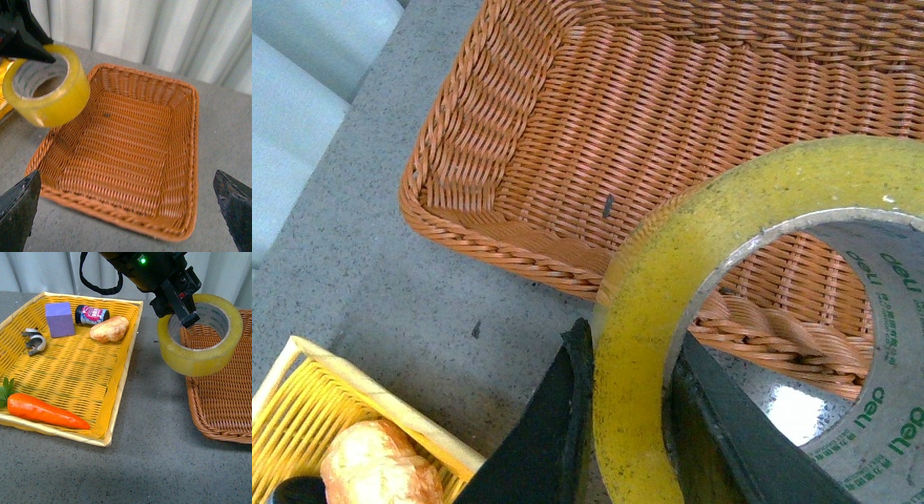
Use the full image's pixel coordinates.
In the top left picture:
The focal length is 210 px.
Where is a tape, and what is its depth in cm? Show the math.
Position in the image: (56, 105)
Edge pixels: (12, 106), (83, 70)
Size in pixels = sqrt((83 - 12)^2 + (106 - 70)^2) = 80 px
True size ≈ 10.3 cm
Depth = focal length * true size / size in pixels = 210 * 10.3 / 80 = 27.0 cm
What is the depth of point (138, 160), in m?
0.391
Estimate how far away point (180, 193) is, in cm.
31.5
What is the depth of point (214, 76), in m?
0.619
